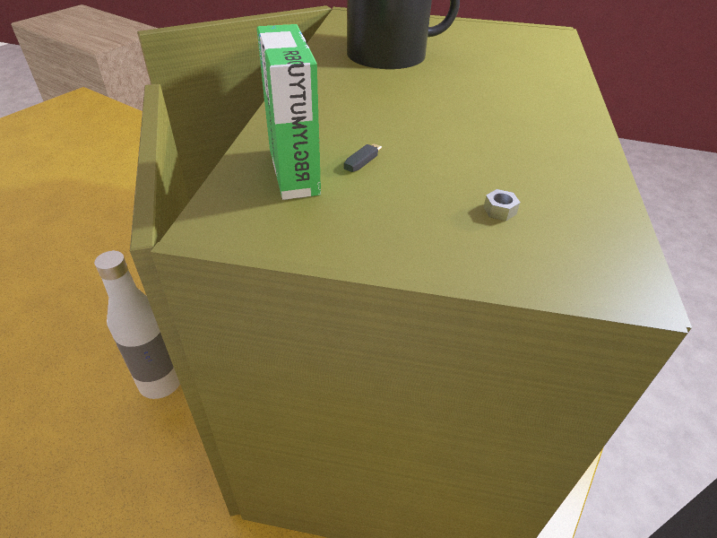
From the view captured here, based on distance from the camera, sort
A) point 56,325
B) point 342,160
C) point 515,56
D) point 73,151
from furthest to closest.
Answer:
point 73,151 > point 56,325 > point 515,56 > point 342,160

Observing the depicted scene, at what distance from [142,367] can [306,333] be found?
408 millimetres

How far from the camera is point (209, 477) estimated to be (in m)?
0.614

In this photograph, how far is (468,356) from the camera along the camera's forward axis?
31.0 cm

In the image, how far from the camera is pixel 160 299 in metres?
0.333

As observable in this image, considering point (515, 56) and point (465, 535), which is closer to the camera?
point (465, 535)

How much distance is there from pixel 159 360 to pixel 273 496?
244 mm

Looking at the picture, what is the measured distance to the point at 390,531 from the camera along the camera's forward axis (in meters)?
0.521

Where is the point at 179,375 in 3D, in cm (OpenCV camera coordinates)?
(-13.9, 8.2, 38.9)

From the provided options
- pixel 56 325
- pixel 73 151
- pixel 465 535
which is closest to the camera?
pixel 465 535

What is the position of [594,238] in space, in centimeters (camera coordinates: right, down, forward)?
(15.0, -2.0, 32.0)

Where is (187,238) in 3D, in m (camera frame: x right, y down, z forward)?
(-0.105, -0.018, 0.309)

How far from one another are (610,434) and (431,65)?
383 millimetres

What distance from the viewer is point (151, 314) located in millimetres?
609

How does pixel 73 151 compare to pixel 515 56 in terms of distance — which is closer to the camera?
pixel 515 56

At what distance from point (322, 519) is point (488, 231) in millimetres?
380

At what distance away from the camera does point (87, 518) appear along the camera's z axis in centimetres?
57.6

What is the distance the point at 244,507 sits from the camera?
0.552 meters

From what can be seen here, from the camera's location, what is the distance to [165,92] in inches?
24.25

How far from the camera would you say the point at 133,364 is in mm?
639

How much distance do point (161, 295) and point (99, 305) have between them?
565 millimetres

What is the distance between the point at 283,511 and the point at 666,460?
155.7 centimetres

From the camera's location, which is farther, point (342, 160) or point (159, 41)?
point (159, 41)
